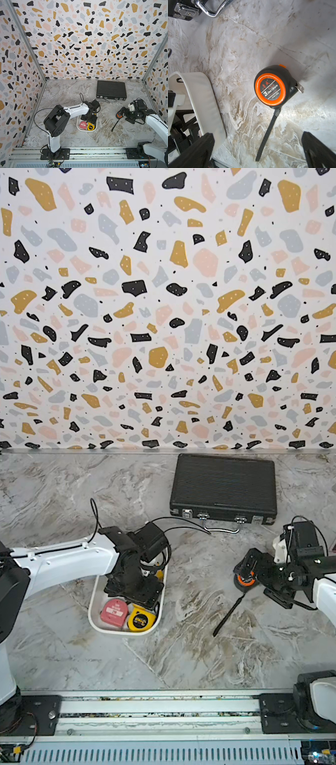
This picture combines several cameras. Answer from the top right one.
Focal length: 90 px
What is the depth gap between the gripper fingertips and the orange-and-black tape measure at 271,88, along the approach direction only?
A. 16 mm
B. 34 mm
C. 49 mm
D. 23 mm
C.
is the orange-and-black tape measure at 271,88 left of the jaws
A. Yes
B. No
B.
